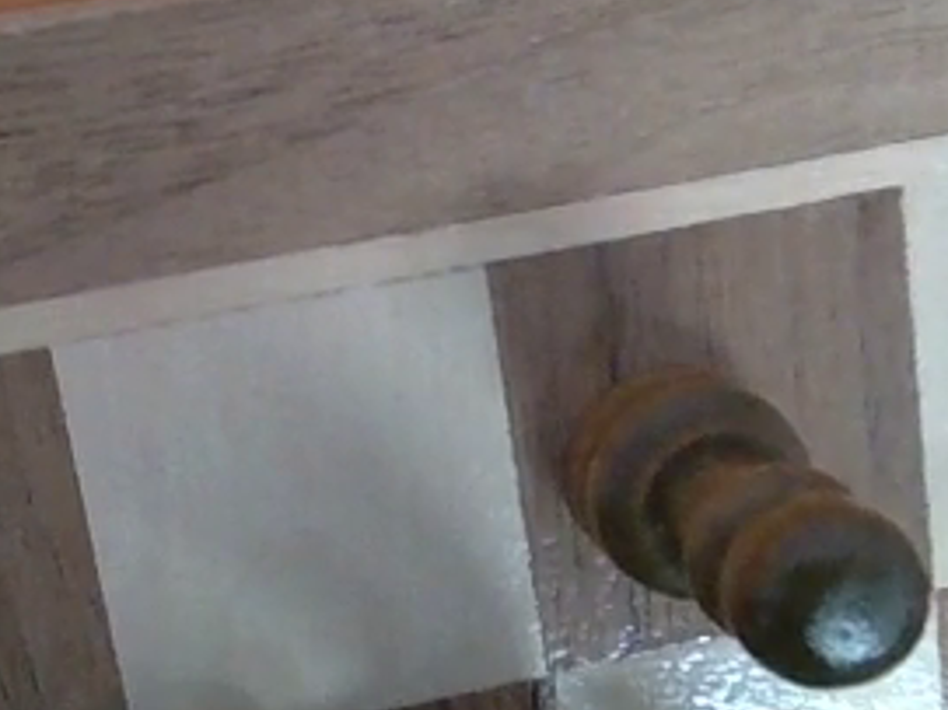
Question: Would you mind estimating how wide the pawn @ (x=694, y=484) is?
Answer: 11 mm

Question: From where this photo was taken, how far away is the pawn @ (x=694, y=484)?
Answer: 83 mm

